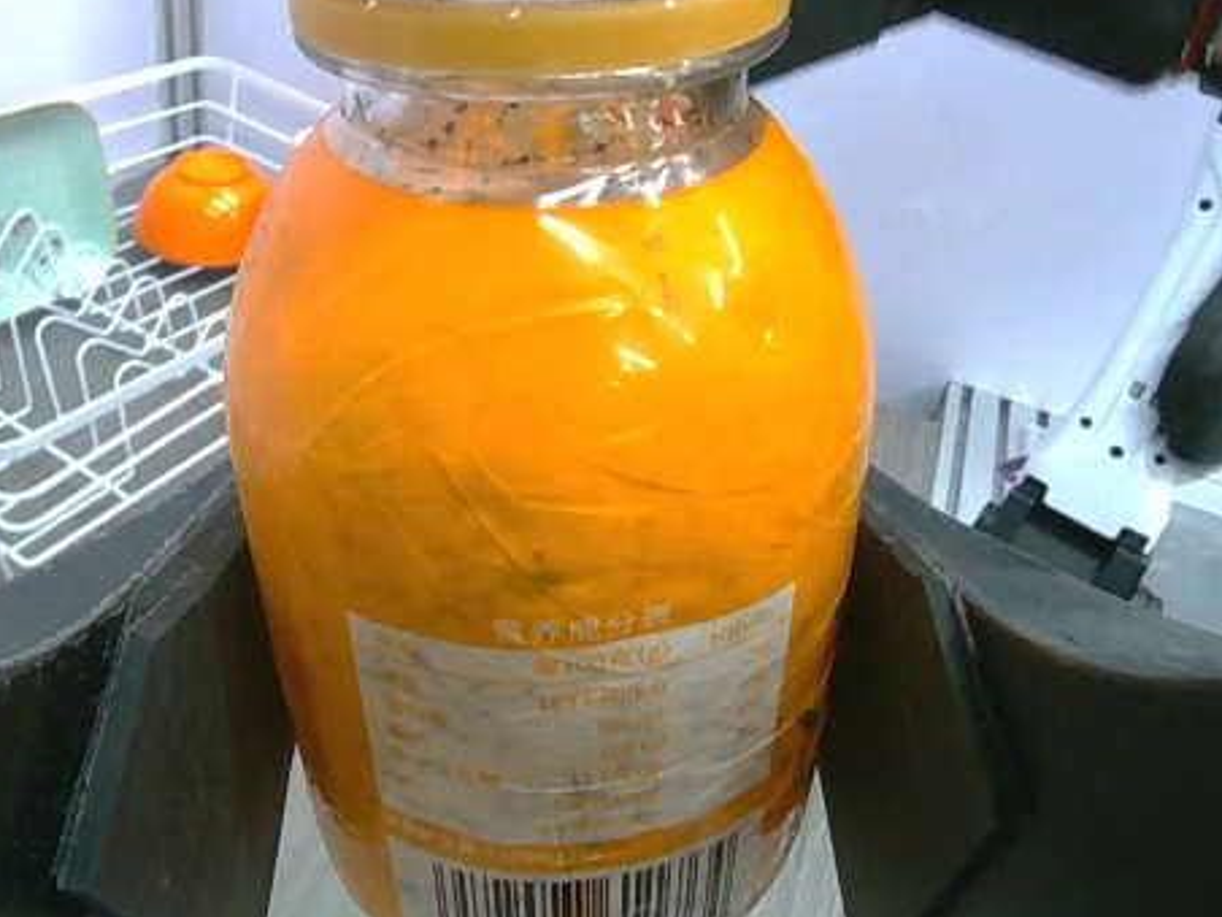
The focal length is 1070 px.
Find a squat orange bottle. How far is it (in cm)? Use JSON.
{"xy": [550, 358], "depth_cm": 7.7}
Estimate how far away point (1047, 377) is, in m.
0.818
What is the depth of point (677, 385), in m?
0.078
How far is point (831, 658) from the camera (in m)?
0.108
